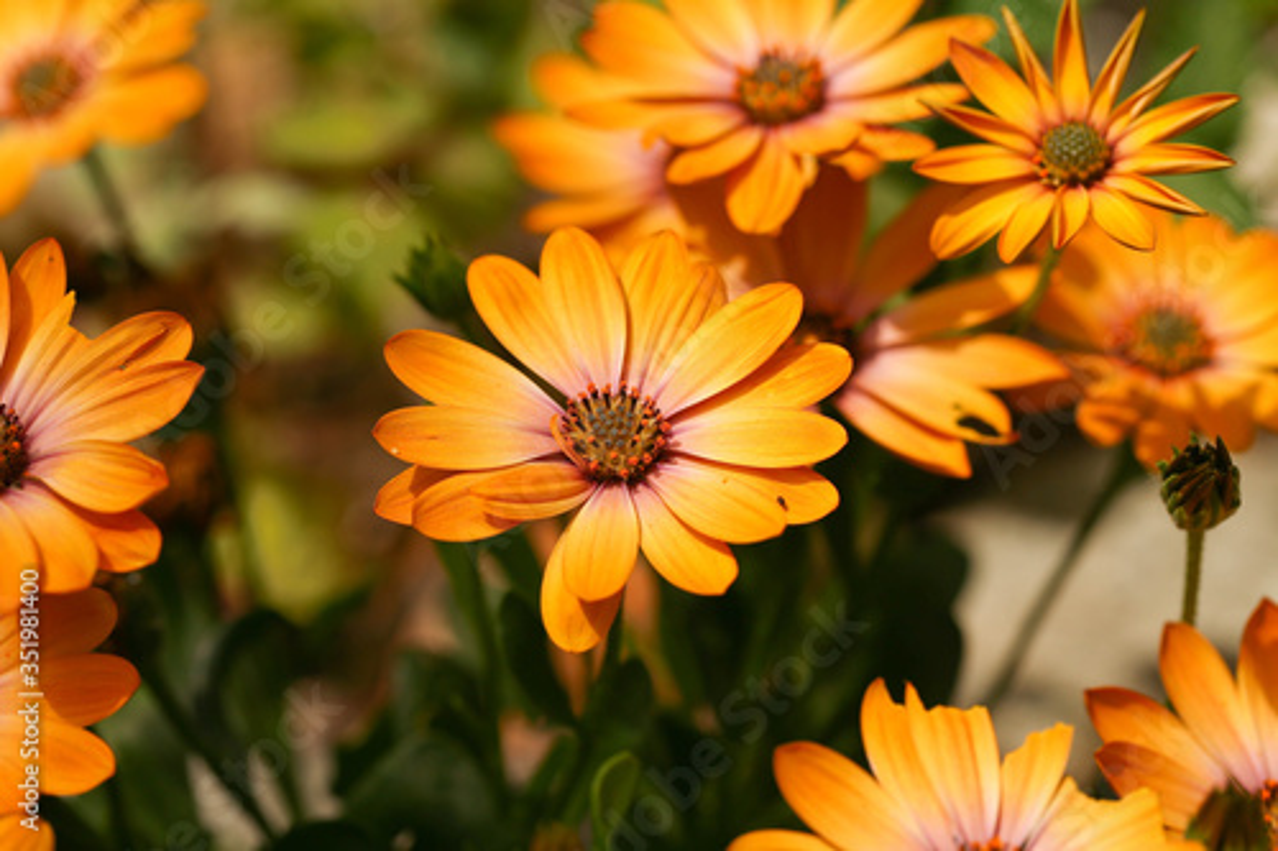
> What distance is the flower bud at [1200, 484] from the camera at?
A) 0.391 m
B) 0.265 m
B)
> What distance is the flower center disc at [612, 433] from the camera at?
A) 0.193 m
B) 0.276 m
B)
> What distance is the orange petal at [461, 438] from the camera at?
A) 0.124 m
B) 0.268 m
B)
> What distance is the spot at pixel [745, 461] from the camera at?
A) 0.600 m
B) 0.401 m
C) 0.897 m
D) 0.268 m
D)
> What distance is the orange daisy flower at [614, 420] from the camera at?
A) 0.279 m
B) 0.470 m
A)
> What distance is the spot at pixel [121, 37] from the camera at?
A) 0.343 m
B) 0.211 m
A)
